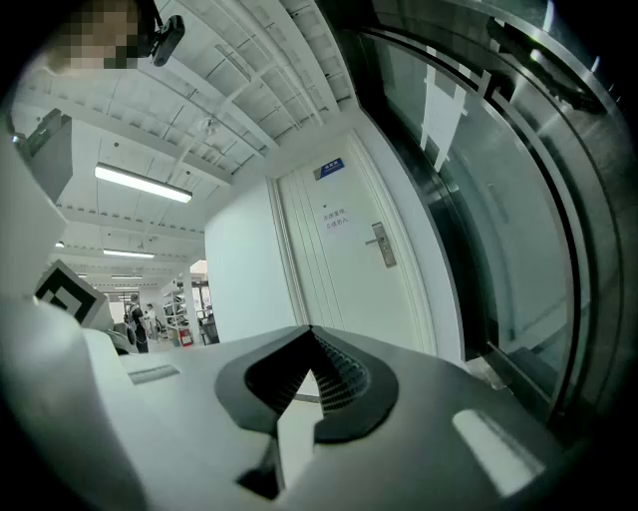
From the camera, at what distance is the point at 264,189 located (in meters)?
1.589

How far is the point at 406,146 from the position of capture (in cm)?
88.4

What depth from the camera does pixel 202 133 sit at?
1.188m

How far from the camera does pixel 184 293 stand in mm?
3133

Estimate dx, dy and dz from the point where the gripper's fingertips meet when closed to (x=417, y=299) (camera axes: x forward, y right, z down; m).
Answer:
(0.782, 0.684, 0.273)

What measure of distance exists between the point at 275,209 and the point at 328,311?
1.105m

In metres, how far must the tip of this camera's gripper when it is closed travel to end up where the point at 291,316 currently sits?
1.344

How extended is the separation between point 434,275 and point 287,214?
1350 millimetres

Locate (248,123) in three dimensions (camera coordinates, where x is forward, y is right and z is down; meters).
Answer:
(1.191, -0.711, -1.330)

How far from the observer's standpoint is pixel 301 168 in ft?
4.680

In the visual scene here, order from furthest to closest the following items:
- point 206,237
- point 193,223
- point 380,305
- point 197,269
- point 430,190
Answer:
point 197,269, point 193,223, point 206,237, point 380,305, point 430,190

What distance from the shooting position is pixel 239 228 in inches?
68.12

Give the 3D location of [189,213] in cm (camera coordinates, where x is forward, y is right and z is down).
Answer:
(242.0, -254.4, -77.6)

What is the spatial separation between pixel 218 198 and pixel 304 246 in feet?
5.884

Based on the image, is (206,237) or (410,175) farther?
(206,237)

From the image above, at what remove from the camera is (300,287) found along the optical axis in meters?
1.327

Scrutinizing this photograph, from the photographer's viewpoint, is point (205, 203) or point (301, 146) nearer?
point (301, 146)

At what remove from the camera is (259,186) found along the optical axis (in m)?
1.632

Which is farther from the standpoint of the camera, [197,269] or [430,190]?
[197,269]

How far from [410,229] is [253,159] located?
2.028m

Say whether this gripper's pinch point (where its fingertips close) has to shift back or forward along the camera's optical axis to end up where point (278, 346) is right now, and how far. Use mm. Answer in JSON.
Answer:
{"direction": "back", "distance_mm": 30}

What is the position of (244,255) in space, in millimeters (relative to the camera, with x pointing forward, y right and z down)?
(1651, -848, 47)

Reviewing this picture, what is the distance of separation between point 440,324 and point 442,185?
0.913 m

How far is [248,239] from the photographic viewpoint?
64.50 inches

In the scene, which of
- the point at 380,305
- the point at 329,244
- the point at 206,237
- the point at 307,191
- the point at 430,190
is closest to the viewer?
the point at 430,190

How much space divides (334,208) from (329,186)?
0.220 metres

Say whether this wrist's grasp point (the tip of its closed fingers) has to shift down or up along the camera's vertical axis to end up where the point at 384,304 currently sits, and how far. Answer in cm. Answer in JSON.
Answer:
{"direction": "down", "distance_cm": 33.7}
